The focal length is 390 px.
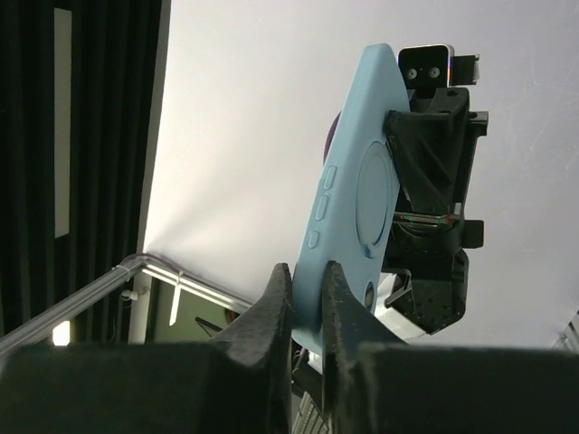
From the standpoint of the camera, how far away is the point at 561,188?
0.63 m

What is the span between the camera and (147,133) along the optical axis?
2.62m

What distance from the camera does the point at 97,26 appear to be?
6.586ft

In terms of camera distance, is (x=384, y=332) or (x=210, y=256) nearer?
(x=384, y=332)

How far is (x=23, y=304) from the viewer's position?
2.22m

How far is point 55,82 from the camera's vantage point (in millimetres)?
1928

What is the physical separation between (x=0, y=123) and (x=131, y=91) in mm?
790

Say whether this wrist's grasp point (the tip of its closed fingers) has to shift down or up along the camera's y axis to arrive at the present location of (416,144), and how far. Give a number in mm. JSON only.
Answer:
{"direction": "up", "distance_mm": 61}

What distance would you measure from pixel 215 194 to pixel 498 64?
1.947ft

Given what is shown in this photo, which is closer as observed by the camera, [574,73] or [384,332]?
[384,332]

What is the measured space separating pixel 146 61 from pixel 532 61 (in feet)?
7.67

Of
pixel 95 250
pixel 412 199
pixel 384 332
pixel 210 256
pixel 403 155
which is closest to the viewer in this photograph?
pixel 384 332

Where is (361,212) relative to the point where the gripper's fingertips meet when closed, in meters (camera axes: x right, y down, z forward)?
(0.025, -0.022, 0.026)

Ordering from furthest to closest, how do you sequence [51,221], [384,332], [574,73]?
[51,221] > [574,73] > [384,332]

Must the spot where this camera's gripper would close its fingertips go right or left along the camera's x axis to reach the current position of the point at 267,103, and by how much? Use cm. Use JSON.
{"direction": "left", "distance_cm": 4.9}

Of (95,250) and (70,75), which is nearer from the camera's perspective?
(70,75)

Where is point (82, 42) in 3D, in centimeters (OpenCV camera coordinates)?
(-103.5, -87.5, 201.7)

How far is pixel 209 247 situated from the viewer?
0.93 meters

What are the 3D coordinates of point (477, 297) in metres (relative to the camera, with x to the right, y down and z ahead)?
(0.370, 0.159, 0.746)

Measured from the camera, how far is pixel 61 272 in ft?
8.03

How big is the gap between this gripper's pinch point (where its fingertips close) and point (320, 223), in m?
0.02

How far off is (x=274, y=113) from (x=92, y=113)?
1.78m

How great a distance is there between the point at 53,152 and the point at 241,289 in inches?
62.53

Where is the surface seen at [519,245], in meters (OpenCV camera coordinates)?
(0.419, 0.052, 0.684)

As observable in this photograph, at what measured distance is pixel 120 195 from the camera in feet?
8.72

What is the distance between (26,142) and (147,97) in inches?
30.98

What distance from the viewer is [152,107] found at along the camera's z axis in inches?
101.57
